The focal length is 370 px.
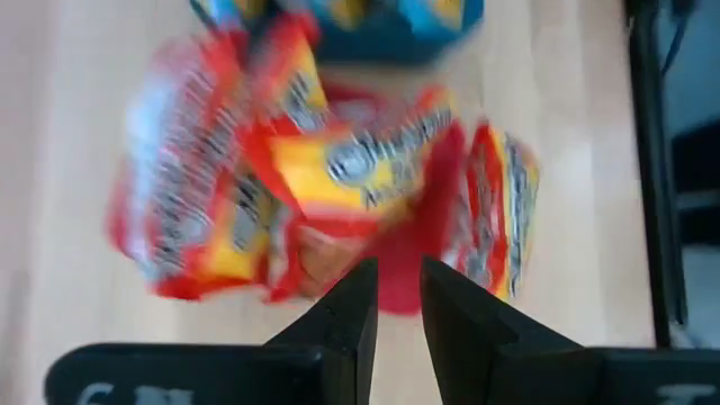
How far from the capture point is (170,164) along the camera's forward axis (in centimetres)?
16.1

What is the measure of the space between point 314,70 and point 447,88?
14.7 centimetres

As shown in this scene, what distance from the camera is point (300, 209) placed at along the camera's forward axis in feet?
0.525

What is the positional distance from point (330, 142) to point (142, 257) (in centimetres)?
10.3

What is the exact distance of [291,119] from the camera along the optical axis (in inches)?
6.19

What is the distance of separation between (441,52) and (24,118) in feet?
0.980

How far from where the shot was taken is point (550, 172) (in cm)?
30.4

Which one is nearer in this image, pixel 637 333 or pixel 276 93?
pixel 276 93

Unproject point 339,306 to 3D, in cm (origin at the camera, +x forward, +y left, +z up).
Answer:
(7.2, 0.5, -2.0)

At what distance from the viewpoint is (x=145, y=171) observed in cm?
17.6

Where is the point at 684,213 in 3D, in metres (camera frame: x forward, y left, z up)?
(0.313, -0.279, -0.006)

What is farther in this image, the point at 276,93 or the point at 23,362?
the point at 23,362

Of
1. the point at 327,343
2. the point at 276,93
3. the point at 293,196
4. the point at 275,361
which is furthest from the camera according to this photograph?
the point at 276,93

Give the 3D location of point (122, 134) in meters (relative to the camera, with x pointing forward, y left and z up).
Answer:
(0.261, 0.175, 0.052)

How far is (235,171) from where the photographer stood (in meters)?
0.170

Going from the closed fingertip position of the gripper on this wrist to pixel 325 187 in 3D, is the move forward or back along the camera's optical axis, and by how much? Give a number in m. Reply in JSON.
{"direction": "forward", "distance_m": 0.049}

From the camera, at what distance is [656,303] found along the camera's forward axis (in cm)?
30.4

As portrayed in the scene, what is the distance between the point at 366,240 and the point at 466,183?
8.2 centimetres

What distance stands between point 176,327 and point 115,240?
9.0 cm

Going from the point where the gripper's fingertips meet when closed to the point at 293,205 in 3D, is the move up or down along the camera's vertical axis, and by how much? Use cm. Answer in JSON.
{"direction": "up", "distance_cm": 1.9}

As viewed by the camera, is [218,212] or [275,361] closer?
[275,361]

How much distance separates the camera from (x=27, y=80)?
0.841 ft

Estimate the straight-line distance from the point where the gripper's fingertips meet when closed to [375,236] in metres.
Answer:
0.078

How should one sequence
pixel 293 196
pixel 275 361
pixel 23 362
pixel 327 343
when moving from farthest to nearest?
1. pixel 23 362
2. pixel 293 196
3. pixel 327 343
4. pixel 275 361

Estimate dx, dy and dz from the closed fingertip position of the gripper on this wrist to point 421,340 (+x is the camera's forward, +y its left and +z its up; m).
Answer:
(0.164, -0.033, -0.082)

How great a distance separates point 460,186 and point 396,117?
7.1 cm

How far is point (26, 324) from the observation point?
0.239 metres
